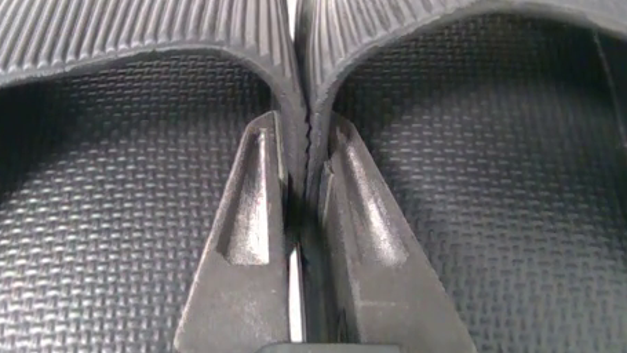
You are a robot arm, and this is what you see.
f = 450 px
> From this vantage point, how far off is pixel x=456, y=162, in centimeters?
It's 13.3 cm away.
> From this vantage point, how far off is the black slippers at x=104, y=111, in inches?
Roughly 5.2 in.
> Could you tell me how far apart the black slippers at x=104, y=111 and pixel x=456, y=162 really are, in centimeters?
I'd say 10.6 cm.
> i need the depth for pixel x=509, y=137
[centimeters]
It's 13.7 cm away.
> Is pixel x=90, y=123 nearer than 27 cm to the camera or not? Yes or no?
yes
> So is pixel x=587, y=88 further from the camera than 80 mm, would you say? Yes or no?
yes
